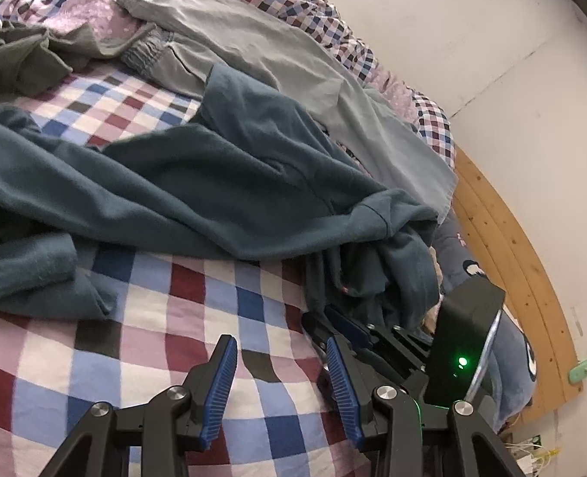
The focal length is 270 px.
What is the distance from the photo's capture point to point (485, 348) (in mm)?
92

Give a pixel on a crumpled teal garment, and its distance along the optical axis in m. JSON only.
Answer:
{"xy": [198, 181], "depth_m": 0.187}

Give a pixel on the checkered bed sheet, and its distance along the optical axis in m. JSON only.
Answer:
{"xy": [147, 320], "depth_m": 0.125}

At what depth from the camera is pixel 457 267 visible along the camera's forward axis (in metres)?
0.75

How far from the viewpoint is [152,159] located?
162mm

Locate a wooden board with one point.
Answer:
(514, 251)

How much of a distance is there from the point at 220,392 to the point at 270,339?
0.10 metres

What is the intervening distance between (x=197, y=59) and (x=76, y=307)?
15.80 inches

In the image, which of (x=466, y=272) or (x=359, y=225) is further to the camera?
(x=466, y=272)

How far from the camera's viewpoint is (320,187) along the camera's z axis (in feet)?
0.78

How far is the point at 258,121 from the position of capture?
0.20 metres

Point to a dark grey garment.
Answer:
(17, 61)

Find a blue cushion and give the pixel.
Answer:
(509, 355)

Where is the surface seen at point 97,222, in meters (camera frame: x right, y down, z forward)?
(-0.103, -0.012, 0.113)

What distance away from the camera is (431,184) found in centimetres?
69.2

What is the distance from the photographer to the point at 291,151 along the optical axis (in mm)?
214

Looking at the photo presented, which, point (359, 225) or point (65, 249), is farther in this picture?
point (359, 225)

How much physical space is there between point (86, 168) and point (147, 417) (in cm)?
13.4

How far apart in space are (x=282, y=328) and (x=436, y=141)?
0.78m

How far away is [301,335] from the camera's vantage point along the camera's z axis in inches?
8.09

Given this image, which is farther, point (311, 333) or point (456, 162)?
point (456, 162)

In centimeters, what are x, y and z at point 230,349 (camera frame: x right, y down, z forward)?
(-2.7, 4.7, 10.5)
